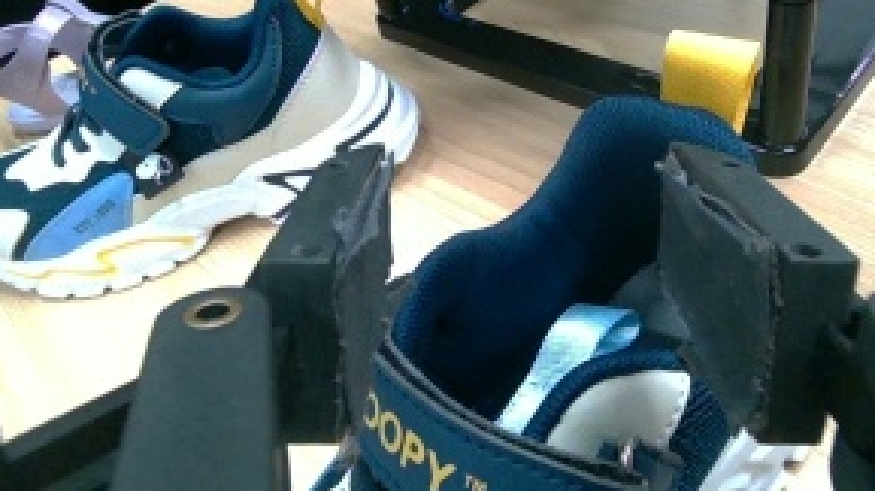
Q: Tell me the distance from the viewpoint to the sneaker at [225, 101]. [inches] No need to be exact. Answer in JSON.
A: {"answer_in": 10}
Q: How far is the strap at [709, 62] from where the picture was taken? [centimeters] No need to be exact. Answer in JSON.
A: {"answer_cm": 15}
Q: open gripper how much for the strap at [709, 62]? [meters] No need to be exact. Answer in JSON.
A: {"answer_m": 0.02}
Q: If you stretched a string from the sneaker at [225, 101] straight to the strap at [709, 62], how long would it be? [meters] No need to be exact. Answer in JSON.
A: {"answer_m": 0.19}
